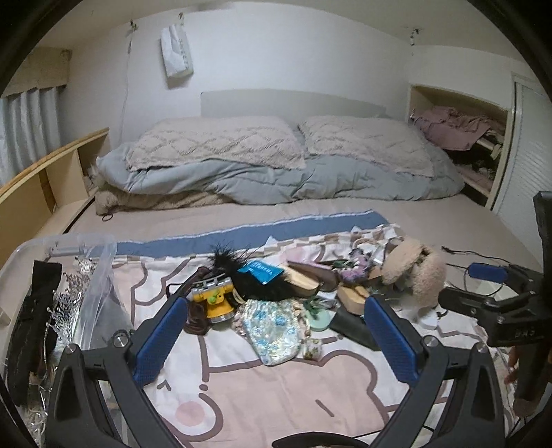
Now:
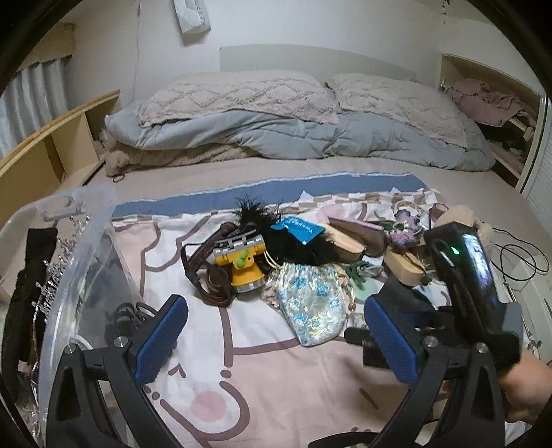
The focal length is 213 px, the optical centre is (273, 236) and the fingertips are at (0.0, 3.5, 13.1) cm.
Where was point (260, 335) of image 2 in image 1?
[231, 357]
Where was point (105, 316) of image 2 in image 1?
[103, 341]
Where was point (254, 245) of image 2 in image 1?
[223, 285]
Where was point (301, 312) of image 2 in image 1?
[262, 338]
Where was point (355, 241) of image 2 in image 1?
[310, 279]
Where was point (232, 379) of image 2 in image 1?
[208, 391]
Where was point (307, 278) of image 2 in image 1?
[267, 311]
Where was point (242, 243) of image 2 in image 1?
[214, 284]
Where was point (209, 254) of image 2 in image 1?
[188, 292]
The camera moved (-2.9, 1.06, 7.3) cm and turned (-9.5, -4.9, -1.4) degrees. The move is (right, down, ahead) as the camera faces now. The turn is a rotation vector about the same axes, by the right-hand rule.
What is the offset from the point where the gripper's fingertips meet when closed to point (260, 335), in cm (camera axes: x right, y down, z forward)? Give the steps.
Match in image 1: (231, 357)
Lens distortion: too large to triangulate
Estimated depth ≈ 26.0 cm
Right of the camera ≈ -1.8 cm
Down from the camera ≈ 13.1 cm
Offset = (right, down, depth) - fingertips = (-1.8, 13.1, 26.0) - (0.0, 3.5, 13.1) = (-1.8, 9.6, 12.9) cm
Between the fingers? no
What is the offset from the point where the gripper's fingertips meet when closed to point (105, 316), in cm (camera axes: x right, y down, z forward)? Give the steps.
Match in image 1: (103, 341)
Lens distortion: too large to triangulate
Estimated depth ≈ 17.4 cm
Right of the camera ≈ -19.4 cm
Down from the camera ≈ 9.2 cm
Offset = (right, down, depth) - fingertips = (-19.4, 9.2, 17.4) - (0.0, 3.5, 13.1) = (-19.4, 5.7, 4.3) cm
Between the fingers? no
